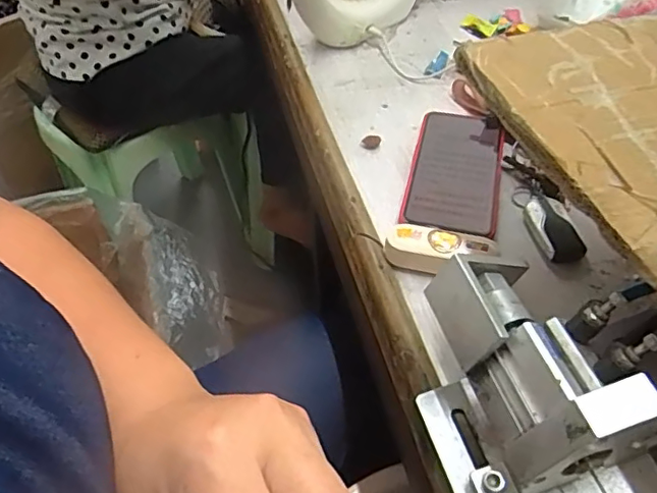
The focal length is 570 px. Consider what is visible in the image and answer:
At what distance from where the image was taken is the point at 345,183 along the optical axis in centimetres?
50.2

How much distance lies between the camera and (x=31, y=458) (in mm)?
198

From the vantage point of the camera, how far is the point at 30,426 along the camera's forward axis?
0.654 feet

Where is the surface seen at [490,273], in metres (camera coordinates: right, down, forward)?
(0.099, 0.016, 0.352)

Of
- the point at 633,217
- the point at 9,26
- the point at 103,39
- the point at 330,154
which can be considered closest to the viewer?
the point at 633,217

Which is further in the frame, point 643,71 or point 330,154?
point 330,154

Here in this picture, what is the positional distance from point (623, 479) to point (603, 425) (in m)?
0.068

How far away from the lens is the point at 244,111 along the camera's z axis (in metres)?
1.016

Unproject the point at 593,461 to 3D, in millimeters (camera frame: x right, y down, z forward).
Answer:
(131, 106, 283)

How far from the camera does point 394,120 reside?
0.571m

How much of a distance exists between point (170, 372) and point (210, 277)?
508 millimetres

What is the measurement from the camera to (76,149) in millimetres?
1044

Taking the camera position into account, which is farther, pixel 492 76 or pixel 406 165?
pixel 406 165

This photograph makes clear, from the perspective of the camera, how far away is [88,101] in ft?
3.024

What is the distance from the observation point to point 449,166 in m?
0.516

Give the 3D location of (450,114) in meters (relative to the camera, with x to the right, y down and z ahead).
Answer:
(0.121, -0.131, 0.571)

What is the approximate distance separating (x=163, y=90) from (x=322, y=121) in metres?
0.505

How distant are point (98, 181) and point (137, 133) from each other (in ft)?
0.475

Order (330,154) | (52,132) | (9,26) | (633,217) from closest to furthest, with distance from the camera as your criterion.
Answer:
1. (633,217)
2. (330,154)
3. (52,132)
4. (9,26)

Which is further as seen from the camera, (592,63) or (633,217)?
(592,63)

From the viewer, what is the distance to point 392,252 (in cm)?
43.9

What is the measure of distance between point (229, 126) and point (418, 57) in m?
0.585

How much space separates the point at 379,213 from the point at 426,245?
61 mm
